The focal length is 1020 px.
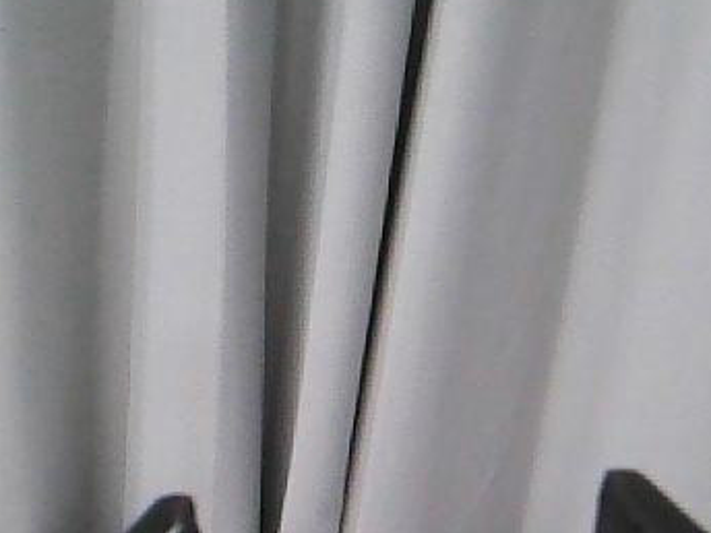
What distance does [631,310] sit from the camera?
2.075 ft

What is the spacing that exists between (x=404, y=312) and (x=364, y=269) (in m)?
0.035

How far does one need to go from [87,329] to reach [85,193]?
9.1cm

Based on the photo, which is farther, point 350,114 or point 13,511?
point 13,511

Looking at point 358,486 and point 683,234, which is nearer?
point 683,234

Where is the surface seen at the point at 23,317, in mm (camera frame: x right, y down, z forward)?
(-206, 32, 642)

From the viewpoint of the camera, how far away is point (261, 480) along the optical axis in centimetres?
67.1

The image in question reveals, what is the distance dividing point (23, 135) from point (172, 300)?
0.428 ft

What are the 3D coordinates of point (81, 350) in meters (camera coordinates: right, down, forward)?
(-0.180, 0.055, 0.676)

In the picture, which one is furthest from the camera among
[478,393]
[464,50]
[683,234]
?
[478,393]

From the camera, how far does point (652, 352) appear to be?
63.0 centimetres

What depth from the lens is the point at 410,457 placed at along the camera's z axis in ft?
2.091

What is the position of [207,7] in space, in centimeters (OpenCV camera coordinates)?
(-8.2, -14.3, 57.0)

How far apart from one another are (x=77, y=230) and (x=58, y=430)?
0.135 m

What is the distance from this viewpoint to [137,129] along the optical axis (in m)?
0.629

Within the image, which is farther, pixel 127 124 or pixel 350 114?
pixel 127 124

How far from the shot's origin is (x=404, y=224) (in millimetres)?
601

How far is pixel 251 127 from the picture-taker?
0.595 m

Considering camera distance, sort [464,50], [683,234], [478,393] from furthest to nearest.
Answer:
1. [478,393]
2. [683,234]
3. [464,50]

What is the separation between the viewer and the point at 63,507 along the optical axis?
2.278 feet

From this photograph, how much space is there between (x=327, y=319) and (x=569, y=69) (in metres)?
0.208

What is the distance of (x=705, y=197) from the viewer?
0.596m

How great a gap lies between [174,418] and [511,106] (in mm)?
287
